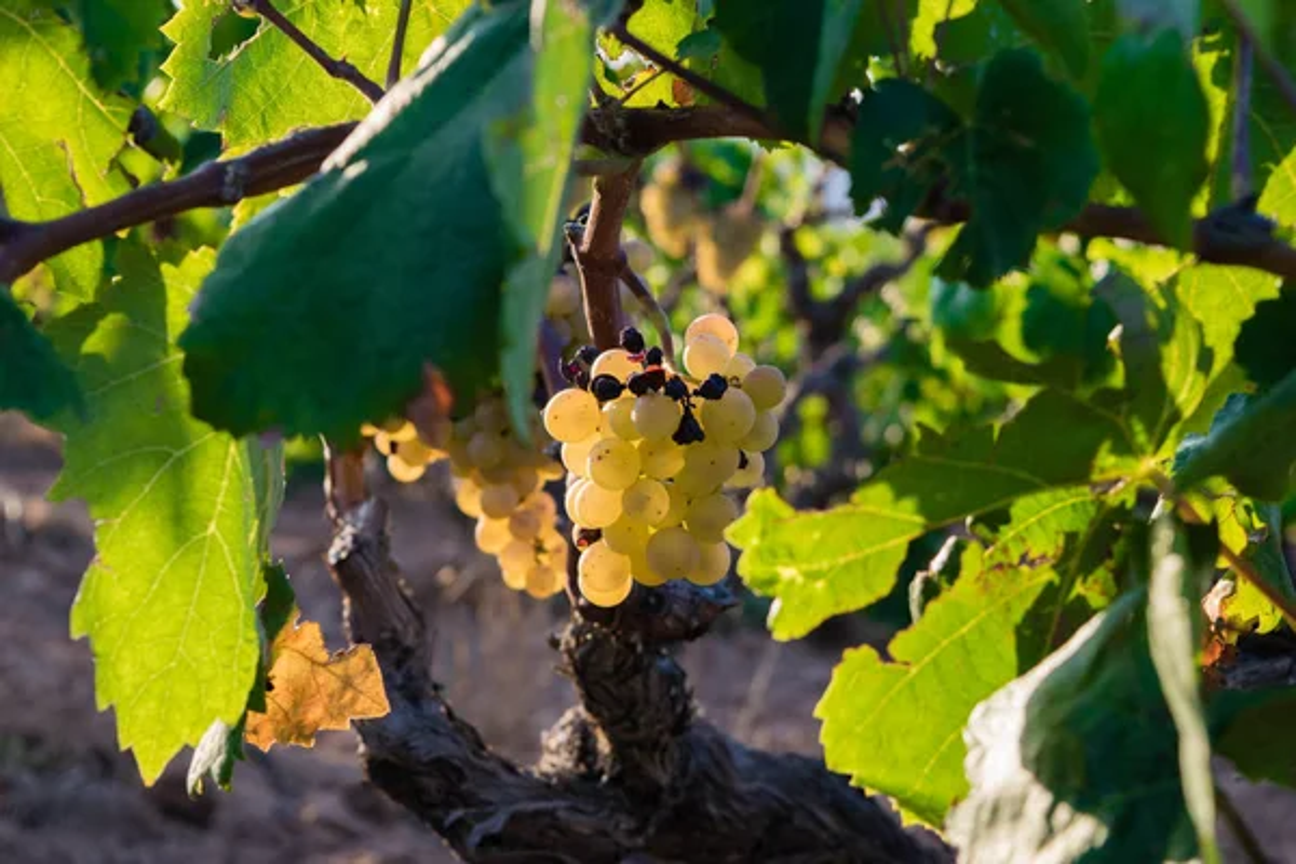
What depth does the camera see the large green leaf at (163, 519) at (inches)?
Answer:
approx. 26.6 in
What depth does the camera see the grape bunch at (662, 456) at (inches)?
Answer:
approx. 26.4 in
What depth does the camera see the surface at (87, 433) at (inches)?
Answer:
approx. 26.3 in
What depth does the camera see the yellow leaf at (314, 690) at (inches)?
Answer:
approx. 28.8 in
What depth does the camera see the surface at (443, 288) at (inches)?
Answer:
approx. 20.4 in
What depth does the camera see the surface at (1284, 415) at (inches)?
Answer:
approx. 21.6 in
